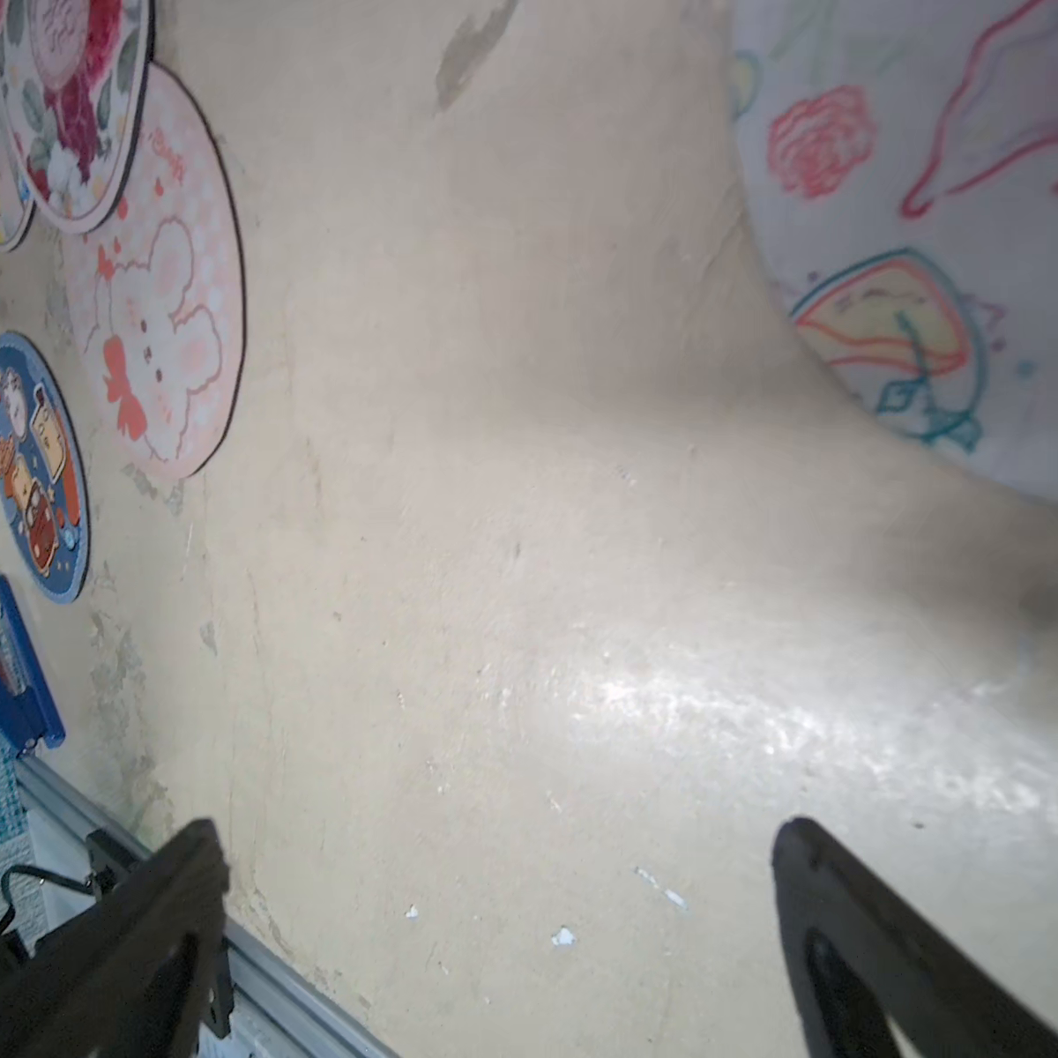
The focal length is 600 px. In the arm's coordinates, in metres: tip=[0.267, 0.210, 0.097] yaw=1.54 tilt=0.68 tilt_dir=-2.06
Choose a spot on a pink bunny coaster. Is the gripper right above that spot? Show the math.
Pink bunny coaster: at (154, 266)
Where the gripper would land: (687, 677)
Gap right in the picture ≈ -0.267 m
Gap up in the picture ≈ 0.129 m
Picture right, in the arm's axes = (cos(yaw), sin(yaw)) = (cos(1.54), sin(1.54)) = (0.031, 1.000)
Picture up, in the arm's axes = (-sin(yaw), cos(yaw)) = (-1.000, 0.031)
Move = gap right × picture right + gap up × picture up = -0.267 × (0.031, 1.000) + 0.129 × (-1.000, 0.031) = (-0.137, -0.263) m
Target = tip + move = (0.267, 0.210) + (-0.137, -0.263) = (0.130, -0.053) m
Distance to move = √((-0.137)² + (-0.263)²) = 0.297 m
Lined up (within 0.02 m)? 0.297 ≥ 0.02, so no
